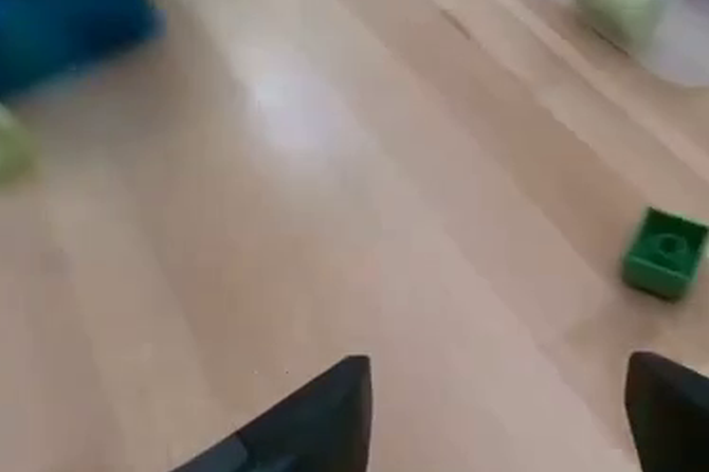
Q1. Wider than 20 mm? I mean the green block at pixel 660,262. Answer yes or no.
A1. yes

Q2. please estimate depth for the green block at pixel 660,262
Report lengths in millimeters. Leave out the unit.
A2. 282

